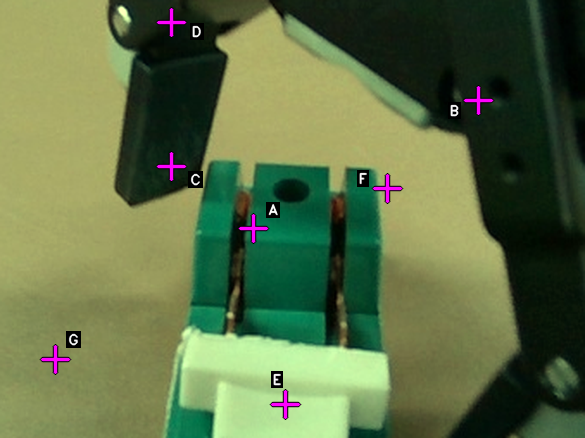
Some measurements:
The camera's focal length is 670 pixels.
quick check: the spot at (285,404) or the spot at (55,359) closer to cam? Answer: the spot at (285,404)
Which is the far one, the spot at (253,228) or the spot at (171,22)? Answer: the spot at (253,228)
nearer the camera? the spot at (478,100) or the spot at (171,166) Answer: the spot at (478,100)
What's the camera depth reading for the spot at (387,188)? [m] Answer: around 0.23m
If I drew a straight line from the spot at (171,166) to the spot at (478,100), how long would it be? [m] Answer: around 0.09m
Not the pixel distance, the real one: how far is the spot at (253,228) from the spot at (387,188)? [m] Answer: around 0.10m
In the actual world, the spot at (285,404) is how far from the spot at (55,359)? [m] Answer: around 0.08m
